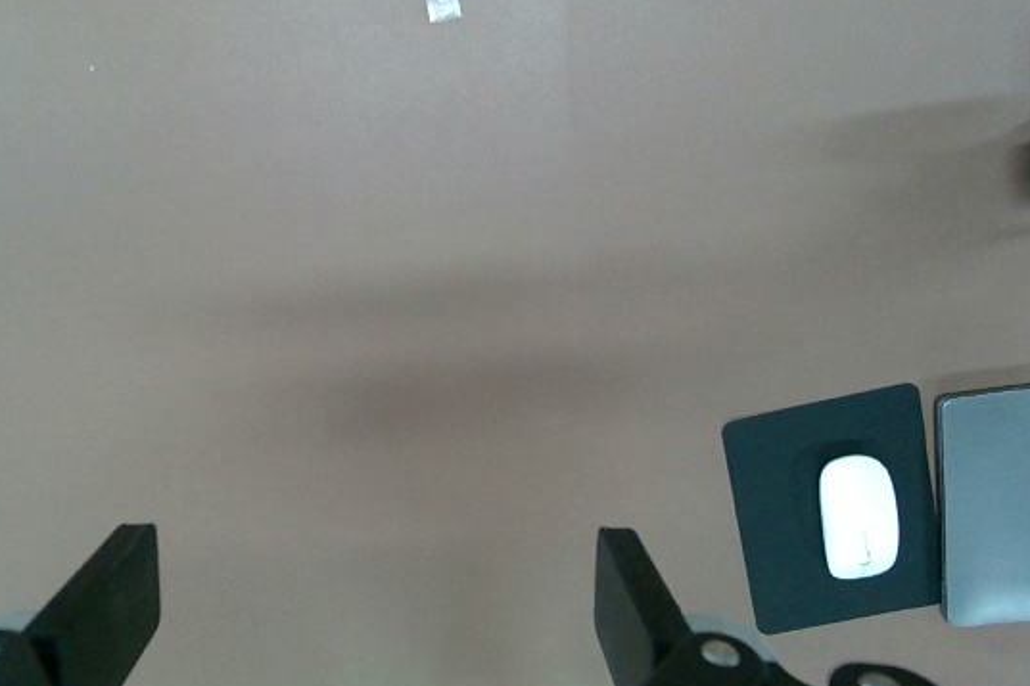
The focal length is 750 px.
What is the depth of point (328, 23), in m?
0.57
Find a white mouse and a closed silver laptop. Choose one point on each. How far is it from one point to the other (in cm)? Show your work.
White mouse: pixel (856, 518), depth: about 61.0 cm
Closed silver laptop: pixel (984, 506), depth: about 61.2 cm
Offset across the image: about 10.8 cm
Depth offset = 61.2 - 61.0 = 0.2 cm
Straight-line distance = sqrt(offset across the image^2 + depth offset^2) = sqrt(10.8^2 + 0.2^2) = 10.8 cm
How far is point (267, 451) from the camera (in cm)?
63.6
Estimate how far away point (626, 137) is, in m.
0.57
